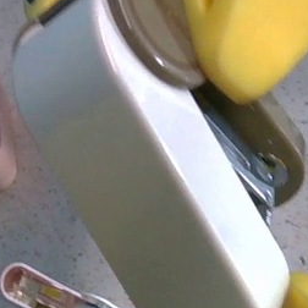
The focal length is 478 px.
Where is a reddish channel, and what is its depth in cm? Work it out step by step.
Location: (55, 299)
Opposite edges: (33, 307), (46, 278)
Apparent size = sqrt((46 - 33)^2 + (307 - 278)^2) = 32 px
True size: about 1.8 cm
Depth = focal length * true size / apparent size = 478 * 1.8 / 32 = 26.9 cm
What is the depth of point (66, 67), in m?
0.07
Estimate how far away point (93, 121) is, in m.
0.07
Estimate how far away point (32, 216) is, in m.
0.38
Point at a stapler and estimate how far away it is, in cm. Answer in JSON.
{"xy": [149, 198], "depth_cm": 7.2}
